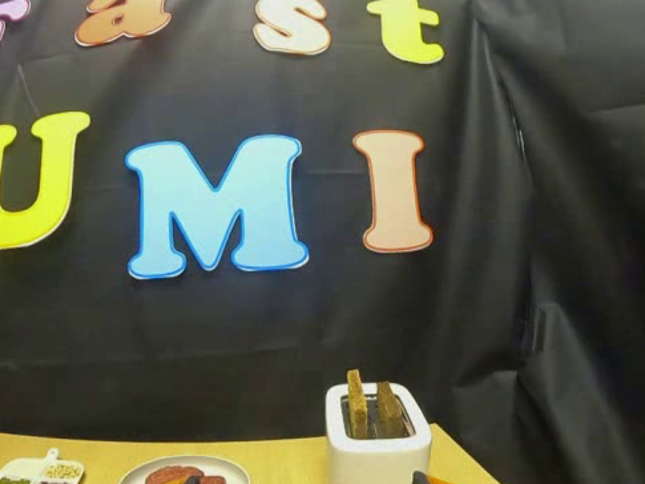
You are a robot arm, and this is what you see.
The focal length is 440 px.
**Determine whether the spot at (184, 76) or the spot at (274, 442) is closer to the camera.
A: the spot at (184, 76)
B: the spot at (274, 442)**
B

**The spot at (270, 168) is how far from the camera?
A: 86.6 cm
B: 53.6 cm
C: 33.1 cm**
A

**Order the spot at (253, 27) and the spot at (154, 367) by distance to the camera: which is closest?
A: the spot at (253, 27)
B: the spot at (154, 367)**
B

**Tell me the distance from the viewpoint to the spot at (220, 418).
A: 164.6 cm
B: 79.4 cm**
B

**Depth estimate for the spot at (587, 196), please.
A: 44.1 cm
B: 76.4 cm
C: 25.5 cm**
B

